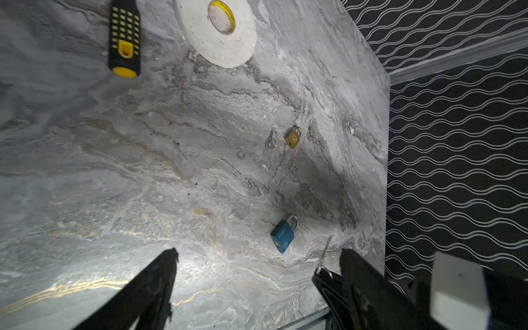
### If the robot's rightward approach in the camera view was meant to end in line with the brass padlock @ (292, 139), which error did it make, stopped short or overshot?
stopped short

### In pixel coordinates with the origin at the top-left and y increasing downward, which has the larger y value: the brass padlock @ (292, 139) or the blue padlock @ (283, 231)?
the blue padlock

### If you push the blue padlock @ (283, 231) sideways from its left side, as seen from the camera, does it move toward the gripper or away from the gripper?
away from the gripper

